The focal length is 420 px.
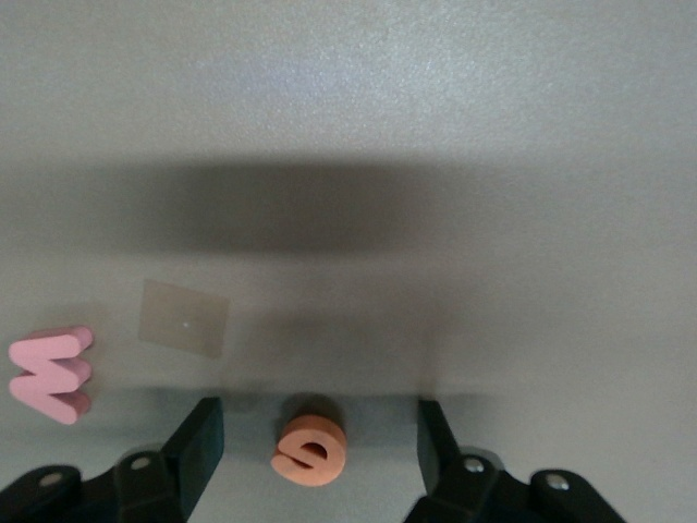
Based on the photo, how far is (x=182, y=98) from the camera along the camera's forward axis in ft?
0.415

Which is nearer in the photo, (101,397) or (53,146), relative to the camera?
(53,146)

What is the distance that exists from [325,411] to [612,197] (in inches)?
4.74

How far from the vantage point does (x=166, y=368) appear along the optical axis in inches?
5.95

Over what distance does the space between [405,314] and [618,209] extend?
0.075 m

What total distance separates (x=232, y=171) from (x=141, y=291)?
0.053 meters

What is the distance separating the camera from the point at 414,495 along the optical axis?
0.536 feet

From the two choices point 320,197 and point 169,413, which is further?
point 169,413

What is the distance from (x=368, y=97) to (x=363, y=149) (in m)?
0.015

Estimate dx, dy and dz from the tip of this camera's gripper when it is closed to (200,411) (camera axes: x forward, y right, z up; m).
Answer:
(-0.023, -0.040, 0.010)

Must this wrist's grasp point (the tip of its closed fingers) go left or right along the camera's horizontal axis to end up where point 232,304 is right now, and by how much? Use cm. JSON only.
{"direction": "left", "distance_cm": 3.0}

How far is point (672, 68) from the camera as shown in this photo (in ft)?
0.395

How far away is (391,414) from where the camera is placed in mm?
154

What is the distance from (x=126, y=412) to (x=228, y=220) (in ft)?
0.279

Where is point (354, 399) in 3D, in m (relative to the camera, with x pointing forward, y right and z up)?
(0.152, 0.001, -0.049)

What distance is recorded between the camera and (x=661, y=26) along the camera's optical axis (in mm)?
118

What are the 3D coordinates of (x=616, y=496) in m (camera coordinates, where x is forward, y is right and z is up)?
(0.161, 0.102, -0.090)

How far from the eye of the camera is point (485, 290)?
14.0cm

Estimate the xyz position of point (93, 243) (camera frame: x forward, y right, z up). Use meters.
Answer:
(0.139, -0.086, 0.007)

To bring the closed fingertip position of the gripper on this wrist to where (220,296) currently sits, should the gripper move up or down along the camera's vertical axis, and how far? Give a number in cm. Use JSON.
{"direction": "up", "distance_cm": 4.8}

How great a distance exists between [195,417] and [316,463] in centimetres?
4.5

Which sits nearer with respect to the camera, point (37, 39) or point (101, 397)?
point (37, 39)

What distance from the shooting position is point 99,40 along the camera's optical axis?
0.403ft

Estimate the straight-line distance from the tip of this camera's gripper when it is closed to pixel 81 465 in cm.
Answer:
9.7

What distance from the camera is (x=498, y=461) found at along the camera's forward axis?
0.156 metres
